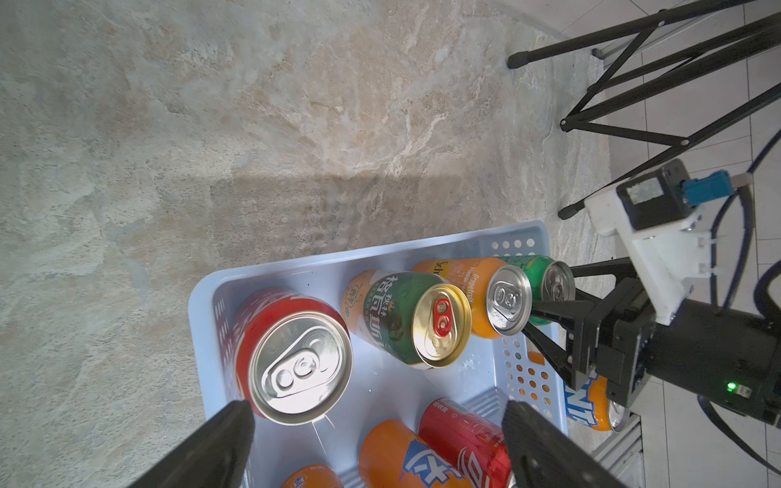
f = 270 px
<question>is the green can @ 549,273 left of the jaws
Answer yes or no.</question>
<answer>No</answer>
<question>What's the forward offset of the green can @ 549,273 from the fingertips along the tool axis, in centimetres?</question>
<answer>Approx. 14.7 cm</answer>
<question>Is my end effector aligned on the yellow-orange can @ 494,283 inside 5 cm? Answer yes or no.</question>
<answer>No</answer>
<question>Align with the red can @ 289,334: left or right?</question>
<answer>Left</answer>
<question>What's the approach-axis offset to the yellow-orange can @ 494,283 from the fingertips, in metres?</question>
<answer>Approx. 0.116 m</answer>
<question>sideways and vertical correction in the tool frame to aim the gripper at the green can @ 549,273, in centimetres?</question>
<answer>15.2 cm right, then 3.5 cm down</answer>
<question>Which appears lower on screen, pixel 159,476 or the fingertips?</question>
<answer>Pixel 159,476</answer>
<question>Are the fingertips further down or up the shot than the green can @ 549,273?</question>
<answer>Down</answer>
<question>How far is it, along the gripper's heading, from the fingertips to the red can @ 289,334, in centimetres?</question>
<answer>Approx. 4.3 cm</answer>
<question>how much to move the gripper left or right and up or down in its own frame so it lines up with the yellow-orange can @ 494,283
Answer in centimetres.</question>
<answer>8.9 cm right, then 2.5 cm down</answer>
